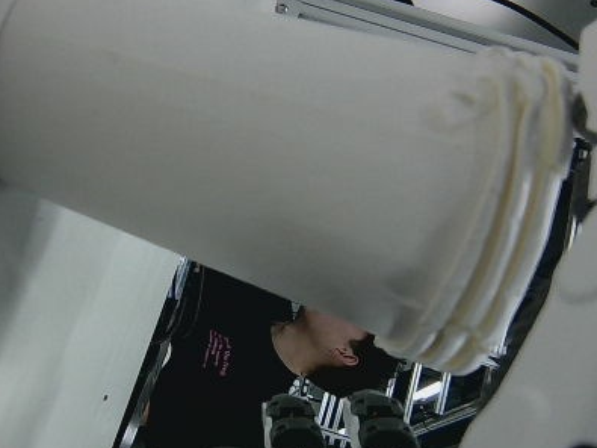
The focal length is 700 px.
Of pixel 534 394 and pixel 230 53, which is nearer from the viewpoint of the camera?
pixel 534 394

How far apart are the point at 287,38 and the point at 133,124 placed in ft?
0.12

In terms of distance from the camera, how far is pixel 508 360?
0.308 ft

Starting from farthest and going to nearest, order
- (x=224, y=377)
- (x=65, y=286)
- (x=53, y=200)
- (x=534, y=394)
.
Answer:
(x=224, y=377) → (x=65, y=286) → (x=53, y=200) → (x=534, y=394)

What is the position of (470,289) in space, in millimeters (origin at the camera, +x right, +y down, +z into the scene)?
(33, 13, 138)

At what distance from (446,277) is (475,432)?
5.2 centimetres

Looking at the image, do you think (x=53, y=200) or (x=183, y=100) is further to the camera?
(x=53, y=200)

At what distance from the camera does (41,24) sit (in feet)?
0.49

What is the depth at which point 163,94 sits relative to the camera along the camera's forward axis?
5.68 inches

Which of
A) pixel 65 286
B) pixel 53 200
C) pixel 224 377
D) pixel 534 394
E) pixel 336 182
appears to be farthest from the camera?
pixel 224 377

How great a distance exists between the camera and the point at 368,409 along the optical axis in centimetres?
16.2

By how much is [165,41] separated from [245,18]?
0.74 inches

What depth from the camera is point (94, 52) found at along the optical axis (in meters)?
0.15

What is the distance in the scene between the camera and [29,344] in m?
0.23

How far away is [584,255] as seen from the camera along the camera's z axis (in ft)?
0.29

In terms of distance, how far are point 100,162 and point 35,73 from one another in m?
0.02

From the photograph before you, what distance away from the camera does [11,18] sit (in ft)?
0.49

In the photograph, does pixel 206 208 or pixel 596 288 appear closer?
pixel 596 288

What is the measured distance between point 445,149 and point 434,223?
0.55 inches

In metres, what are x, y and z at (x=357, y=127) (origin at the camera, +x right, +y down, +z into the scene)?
(0.011, -0.018, 0.138)

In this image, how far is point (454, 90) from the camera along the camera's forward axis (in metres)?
0.14

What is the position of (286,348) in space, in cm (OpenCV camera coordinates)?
(-2.6, 26.8, 149.4)

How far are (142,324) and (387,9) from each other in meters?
0.35
